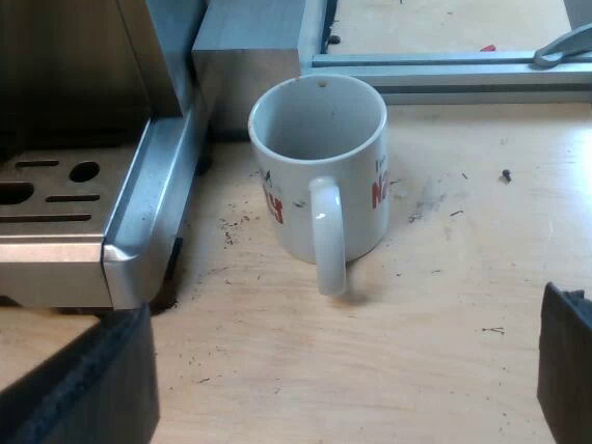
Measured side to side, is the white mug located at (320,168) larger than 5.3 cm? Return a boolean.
True
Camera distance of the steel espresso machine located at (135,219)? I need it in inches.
15.2 in
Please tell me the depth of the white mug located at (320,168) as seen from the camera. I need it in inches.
13.9 in
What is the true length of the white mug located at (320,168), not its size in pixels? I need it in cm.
13.9 cm
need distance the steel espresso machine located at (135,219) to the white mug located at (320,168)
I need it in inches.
4.8 in
